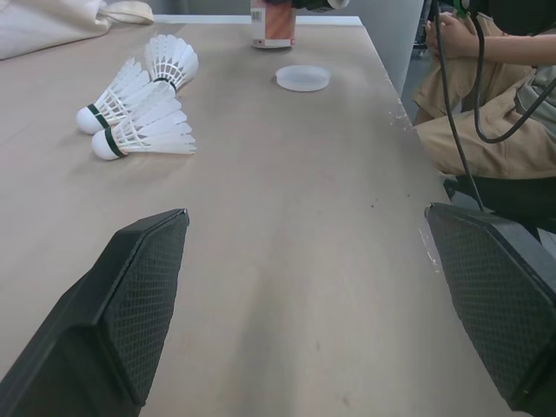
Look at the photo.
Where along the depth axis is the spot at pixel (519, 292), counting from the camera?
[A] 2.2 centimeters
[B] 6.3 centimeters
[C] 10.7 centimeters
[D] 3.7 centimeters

B

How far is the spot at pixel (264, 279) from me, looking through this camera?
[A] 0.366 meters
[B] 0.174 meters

B

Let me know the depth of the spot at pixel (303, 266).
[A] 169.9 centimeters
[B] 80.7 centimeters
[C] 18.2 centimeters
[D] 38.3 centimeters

C

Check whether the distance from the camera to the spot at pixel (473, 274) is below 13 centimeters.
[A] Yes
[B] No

A

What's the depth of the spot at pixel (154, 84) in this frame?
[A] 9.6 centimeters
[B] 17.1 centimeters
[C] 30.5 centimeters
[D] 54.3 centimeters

C

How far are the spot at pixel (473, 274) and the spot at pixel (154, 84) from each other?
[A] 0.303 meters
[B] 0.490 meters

A

